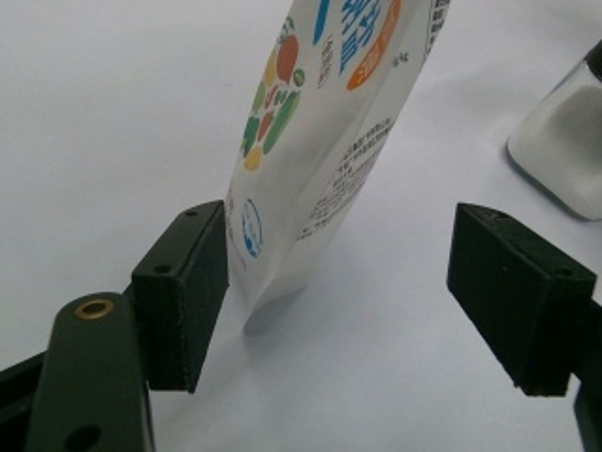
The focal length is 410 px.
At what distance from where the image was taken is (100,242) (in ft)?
0.513

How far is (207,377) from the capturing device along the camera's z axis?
0.140m

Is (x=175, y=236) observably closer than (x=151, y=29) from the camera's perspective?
Yes

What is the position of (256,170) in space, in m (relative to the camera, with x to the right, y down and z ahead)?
(-0.012, -0.016, 0.116)

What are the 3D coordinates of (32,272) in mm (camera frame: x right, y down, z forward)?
(-95, 16, 144)

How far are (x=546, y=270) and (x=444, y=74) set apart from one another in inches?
9.84

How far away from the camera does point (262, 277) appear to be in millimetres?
128

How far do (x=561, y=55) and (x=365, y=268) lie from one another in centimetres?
31.2

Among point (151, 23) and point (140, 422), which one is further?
point (151, 23)

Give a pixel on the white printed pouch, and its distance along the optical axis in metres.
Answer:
(324,142), 0.098 metres

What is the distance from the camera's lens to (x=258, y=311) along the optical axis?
15.7cm

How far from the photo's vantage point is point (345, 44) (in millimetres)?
93

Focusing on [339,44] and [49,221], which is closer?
[339,44]

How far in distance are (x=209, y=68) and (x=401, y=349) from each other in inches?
6.97

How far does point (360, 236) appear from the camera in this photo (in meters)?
0.190

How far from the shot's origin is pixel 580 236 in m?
0.230

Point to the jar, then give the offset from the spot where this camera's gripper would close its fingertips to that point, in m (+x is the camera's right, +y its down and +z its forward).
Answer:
(591, 142), offset (0.141, -0.045, 0.099)

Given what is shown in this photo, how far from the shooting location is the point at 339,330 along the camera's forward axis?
0.162 m

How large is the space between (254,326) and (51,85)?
5.92 inches
